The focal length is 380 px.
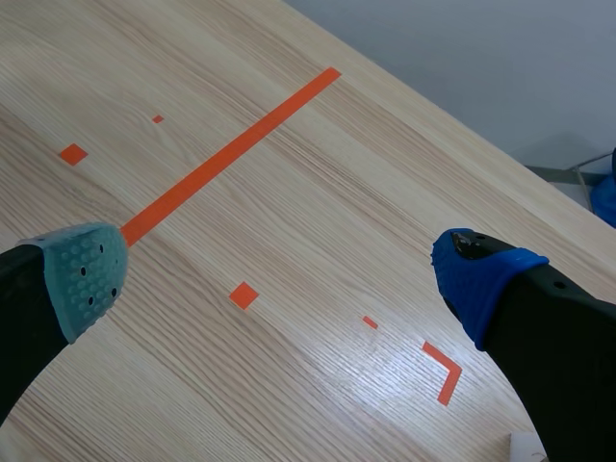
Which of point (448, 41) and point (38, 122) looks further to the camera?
point (448, 41)

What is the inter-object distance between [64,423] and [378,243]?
306 mm

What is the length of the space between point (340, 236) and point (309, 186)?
66 millimetres

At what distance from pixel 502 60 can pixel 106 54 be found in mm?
1052

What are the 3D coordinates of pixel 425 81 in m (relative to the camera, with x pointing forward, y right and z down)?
(1.132, 0.338, -0.448)

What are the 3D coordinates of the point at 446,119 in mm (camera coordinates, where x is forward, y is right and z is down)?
(524, 185, -153)

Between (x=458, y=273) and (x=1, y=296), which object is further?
(x=458, y=273)

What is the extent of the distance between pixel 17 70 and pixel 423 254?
18.45 inches

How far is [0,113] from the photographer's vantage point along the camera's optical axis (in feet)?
1.181

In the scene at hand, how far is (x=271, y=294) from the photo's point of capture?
344mm

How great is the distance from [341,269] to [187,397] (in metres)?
0.175

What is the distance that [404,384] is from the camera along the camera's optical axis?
335 mm

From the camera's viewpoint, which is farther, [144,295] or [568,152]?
[568,152]

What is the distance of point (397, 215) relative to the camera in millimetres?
423

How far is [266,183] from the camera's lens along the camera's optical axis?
39.9 centimetres

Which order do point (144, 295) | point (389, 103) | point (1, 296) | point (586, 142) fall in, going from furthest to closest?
point (586, 142), point (389, 103), point (144, 295), point (1, 296)

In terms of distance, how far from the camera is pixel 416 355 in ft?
1.151

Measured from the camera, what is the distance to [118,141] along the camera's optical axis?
0.377m

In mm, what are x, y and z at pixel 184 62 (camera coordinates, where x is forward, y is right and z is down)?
(452, -157, -203)

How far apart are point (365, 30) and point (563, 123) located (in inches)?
32.53

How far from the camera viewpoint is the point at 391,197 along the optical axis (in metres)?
0.433

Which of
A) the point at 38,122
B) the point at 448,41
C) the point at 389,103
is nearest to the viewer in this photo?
the point at 38,122

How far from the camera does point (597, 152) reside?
1.443m
